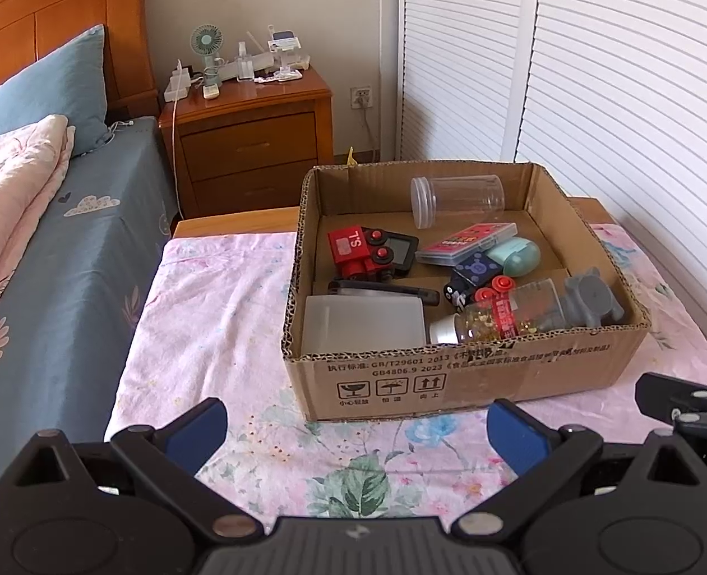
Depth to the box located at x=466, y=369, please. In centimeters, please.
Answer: 24.8 cm
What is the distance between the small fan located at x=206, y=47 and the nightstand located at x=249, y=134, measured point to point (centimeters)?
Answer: 34.0 cm
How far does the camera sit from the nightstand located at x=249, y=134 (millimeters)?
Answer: 1063 mm
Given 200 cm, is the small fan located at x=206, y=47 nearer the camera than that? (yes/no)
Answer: Yes
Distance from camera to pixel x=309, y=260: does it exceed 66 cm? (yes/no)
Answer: No
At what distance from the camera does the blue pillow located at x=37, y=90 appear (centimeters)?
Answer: 79.5 cm
